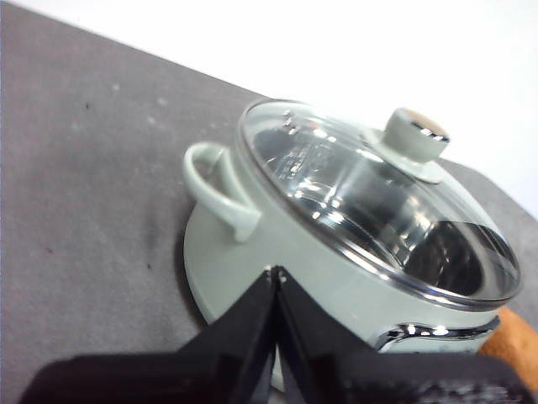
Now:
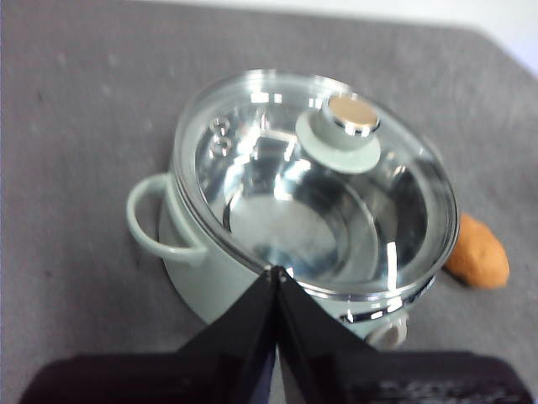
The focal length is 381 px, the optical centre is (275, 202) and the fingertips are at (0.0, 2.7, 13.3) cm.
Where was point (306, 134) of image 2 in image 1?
[374, 140]
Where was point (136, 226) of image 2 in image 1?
[193, 173]
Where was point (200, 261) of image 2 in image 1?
[250, 229]
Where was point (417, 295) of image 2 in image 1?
[482, 331]
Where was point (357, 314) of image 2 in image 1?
[418, 325]
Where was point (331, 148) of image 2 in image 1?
[399, 154]
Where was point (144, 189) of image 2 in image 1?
[201, 152]
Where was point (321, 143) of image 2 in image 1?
[389, 149]
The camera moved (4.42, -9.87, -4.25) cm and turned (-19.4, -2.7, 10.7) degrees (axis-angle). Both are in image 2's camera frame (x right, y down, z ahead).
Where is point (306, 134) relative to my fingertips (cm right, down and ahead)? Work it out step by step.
Match in image 1: (374, 140)
Lens distortion: small
With the camera's turn undone = (374, 140) rotated by (19.4, 2.7, -10.7) degrees = (380, -30)
Parallax in y = -30 − 134 = -164 px
Pixels from centre = -30 − 202 = -232 px
Depth = (focal length × move down − pixels from centre × move ahead) / parallax = (381 × (-9.87) − (-232) × (-4.25)) / (-164) = (-3760.47 − 986) / (-164) = -4746.47 / (-164) = 28.9 cm
Right of the camera = (x − centre x) × depth / focal length = (306 − 275) × 28.9 / 381 = 2.4 cm
Down from the camera = (y − centre y) × depth / focal length = (134 − 202) × 28.9 / 381 = -5.2 cm
Offset = (right, down, depth) − fingertips = (2.4, -5.2, 28.9) − (0.0, 2.7, 13.3) = (2.4, -7.9, 15.6) cm
Between the fingers? no
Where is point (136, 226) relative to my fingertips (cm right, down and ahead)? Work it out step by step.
Match in image 1: (193, 173)
Lens distortion: small
With the camera's turn undone = (193, 173) rotated by (19.4, 2.7, -10.7) degrees = (189, 52)
Parallax in y = 52 − 226 = -174 px
Pixels from centre = 52 − 202 = -150 px
Depth = (focal length × move down − pixels from centre × move ahead) / parallax = (381 × (-9.87) − (-150) × (-4.25)) / (-174) = (-3760.47 − 637.5) / (-174) = -4397.97 / (-174) = 25.3 cm
Right of the camera = (x − centre x) × depth / focal length = (136 − 275) × 25.3 / 381 = -9.2 cm
Down from the camera = (y − centre y) × depth / focal length = (226 − 202) × 25.3 / 381 = 1.6 cm
Offset = (right, down, depth) − fingertips = (-9.2, 1.6, 25.3) − (0.0, 2.7, 13.3) = (-9.2, -1.1, 12.0) cm
Between the fingers? no
